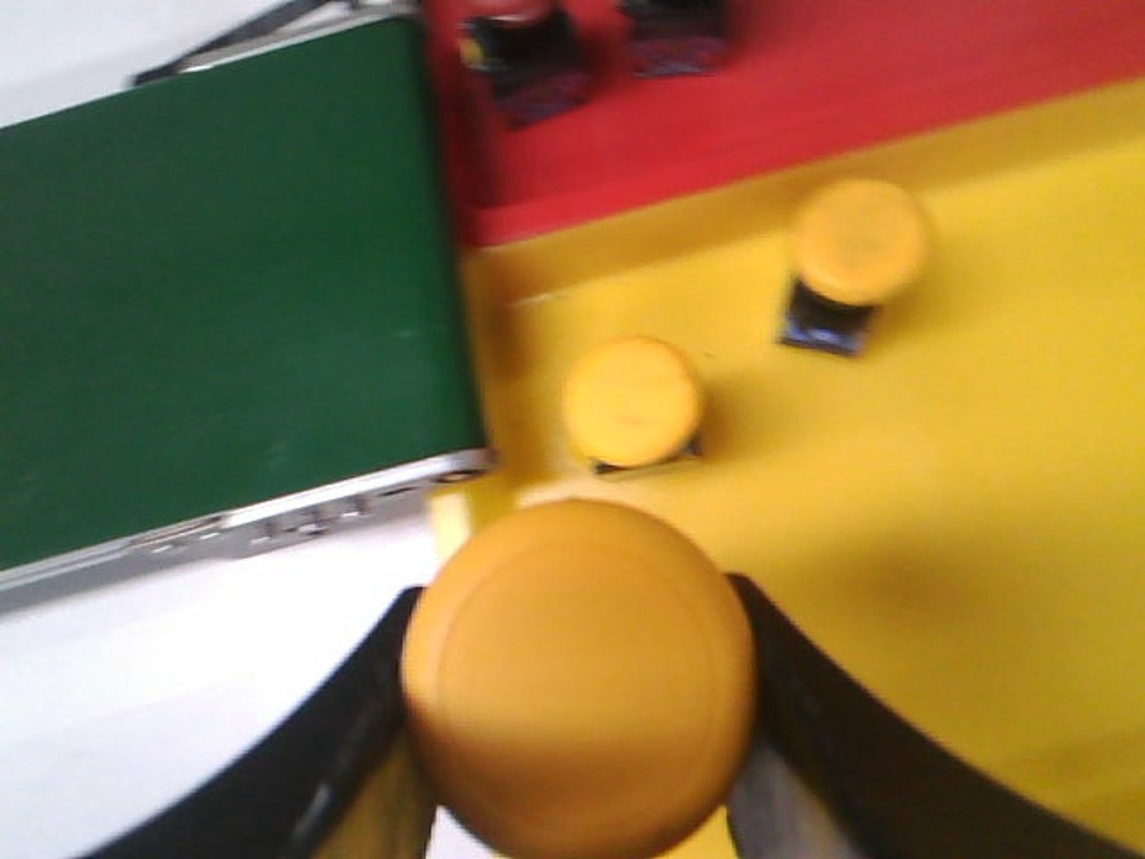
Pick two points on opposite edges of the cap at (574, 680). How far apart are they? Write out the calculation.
Real size: about 3.5 cm
Opposite edges: (403, 680), (754, 680)
Size in the image = 754 - 403 = 351 px
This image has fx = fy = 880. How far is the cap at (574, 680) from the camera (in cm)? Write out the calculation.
Depth = focal length * real size / size in the image = 880 * 3.5 / 351 = 8.8 cm
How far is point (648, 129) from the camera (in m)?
0.34
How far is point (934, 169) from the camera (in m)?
0.31
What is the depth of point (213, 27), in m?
0.38
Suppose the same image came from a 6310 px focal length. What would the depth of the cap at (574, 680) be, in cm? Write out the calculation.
Depth = focal length * real size / size in the image = 6310 * 3.5 / 351 = 62.9 cm
